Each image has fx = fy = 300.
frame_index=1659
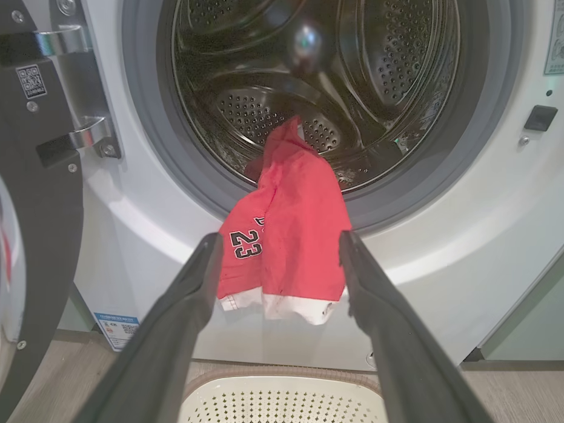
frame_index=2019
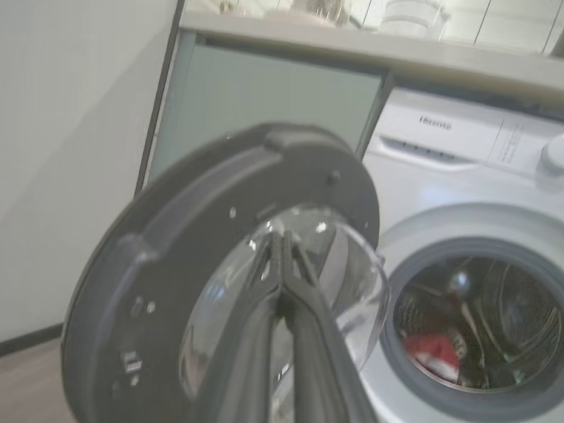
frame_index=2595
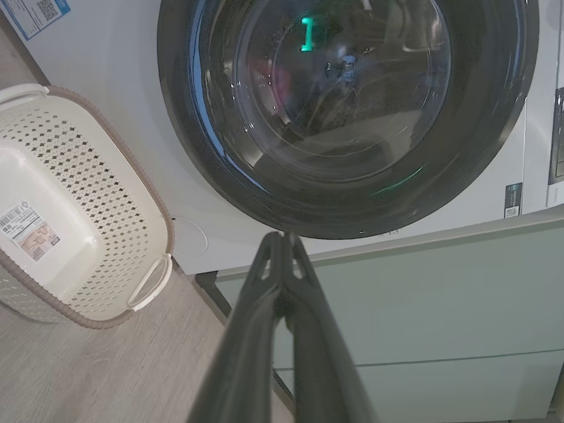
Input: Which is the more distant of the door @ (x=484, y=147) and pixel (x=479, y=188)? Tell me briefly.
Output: Pixel (x=479, y=188), I'd say.
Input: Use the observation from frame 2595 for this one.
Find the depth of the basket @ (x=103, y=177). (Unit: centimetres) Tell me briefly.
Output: Around 49.8 centimetres.
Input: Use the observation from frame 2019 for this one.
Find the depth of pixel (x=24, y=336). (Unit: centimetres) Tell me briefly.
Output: About 73.8 centimetres from the camera.
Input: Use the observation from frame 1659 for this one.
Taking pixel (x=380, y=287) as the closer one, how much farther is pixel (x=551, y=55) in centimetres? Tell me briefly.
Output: It's 14.0 centimetres deeper.
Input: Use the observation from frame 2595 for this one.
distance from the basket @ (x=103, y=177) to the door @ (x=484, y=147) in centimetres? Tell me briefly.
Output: Looks like 58.4 centimetres.
